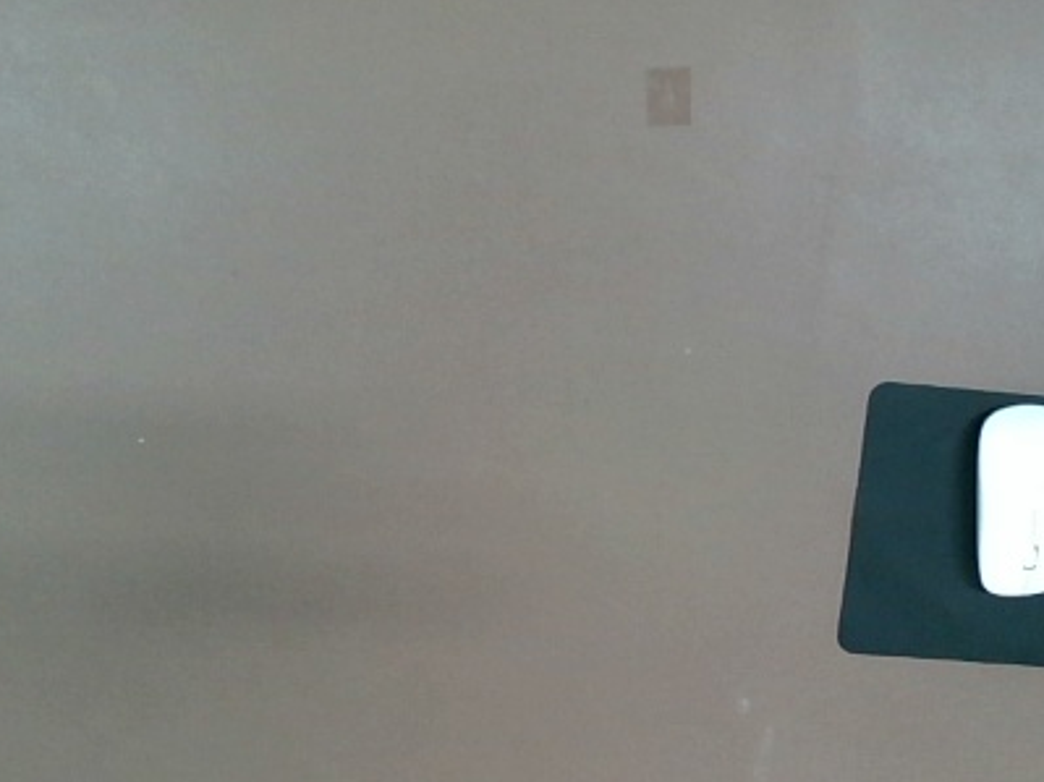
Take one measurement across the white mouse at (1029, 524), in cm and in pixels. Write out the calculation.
Physical size ≈ 10.7 cm
Endpoints: (1029, 406), (1029, 595)
Size in the image = 595 − 406 = 189 px
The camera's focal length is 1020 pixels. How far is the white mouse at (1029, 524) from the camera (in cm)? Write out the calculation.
Depth = focal length × physical size / size in the image = 1020 × 10.7 / 189 = 57.7 cm
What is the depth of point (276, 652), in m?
0.589
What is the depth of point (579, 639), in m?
0.594
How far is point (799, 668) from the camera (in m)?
0.602
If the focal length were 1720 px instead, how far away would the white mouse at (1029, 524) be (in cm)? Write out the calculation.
Depth = focal length × physical size / size in the image = 1720 × 10.7 / 189 = 97.4 cm
